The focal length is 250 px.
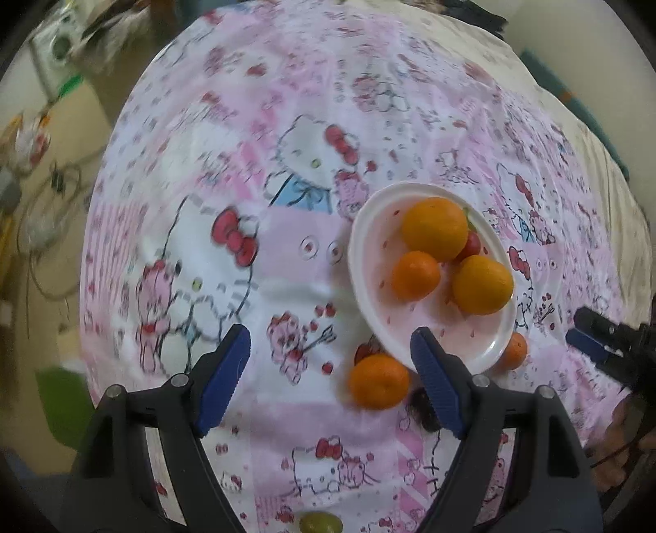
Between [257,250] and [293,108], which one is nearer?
[257,250]

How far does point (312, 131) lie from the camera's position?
247mm

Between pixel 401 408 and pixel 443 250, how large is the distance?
139 mm

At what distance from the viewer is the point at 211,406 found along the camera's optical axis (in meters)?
0.07

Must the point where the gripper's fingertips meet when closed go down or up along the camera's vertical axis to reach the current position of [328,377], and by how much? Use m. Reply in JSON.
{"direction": "down", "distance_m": 0.050}

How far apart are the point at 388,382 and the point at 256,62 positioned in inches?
15.33

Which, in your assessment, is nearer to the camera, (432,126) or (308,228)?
(308,228)

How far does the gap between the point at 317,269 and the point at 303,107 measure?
0.656 feet

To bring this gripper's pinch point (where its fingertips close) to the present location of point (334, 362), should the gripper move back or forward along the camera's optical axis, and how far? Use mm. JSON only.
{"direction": "forward", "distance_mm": 50}

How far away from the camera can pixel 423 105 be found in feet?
1.10

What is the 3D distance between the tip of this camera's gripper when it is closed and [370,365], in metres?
0.06

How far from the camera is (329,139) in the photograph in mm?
250

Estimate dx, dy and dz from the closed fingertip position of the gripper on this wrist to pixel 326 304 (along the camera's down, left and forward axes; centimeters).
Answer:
(-0.3, 0.2, 6.4)

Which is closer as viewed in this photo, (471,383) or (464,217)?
(471,383)

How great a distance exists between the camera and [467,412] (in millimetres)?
58

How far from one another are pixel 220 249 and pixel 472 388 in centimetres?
17.6

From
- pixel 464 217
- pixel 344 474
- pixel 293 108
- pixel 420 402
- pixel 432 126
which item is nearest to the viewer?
pixel 344 474

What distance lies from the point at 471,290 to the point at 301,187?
0.18 meters

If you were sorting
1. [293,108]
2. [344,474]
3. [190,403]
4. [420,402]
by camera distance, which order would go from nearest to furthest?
[190,403]
[344,474]
[420,402]
[293,108]

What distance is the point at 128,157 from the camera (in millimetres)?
190

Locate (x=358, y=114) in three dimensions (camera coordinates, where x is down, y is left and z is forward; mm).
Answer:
(-190, -37, 281)

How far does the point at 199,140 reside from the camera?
19.2 centimetres

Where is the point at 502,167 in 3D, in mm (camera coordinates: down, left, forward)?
(-155, -280, 318)

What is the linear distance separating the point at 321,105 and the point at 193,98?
0.512ft

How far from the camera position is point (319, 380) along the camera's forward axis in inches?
6.78

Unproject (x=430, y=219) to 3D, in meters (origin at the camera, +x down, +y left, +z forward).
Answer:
(-0.038, -0.087, 0.204)

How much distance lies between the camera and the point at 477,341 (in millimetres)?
210
